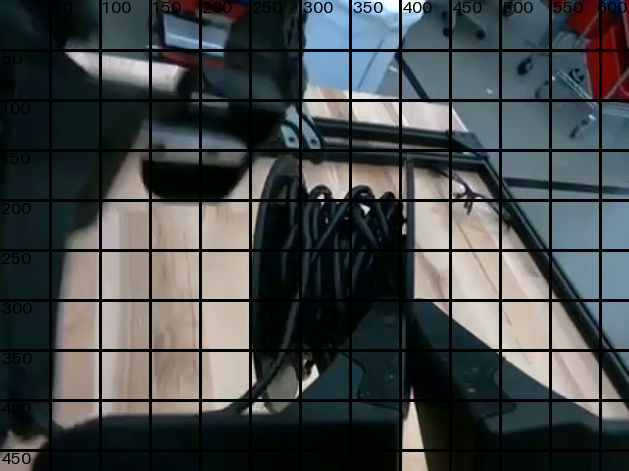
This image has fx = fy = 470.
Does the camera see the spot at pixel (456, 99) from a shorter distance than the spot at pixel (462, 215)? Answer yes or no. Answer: no
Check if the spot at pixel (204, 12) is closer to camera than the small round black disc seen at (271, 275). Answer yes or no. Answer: no
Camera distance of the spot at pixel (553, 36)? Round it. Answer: 3.1 m
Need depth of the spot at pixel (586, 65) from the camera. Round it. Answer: 2.8 m
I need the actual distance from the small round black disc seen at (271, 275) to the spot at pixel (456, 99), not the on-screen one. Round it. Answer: 2.8 m
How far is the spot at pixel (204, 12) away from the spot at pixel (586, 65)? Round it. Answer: 2.4 m
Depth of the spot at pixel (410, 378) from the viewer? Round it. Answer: 0.1 m
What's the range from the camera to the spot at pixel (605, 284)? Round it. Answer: 1.9 m
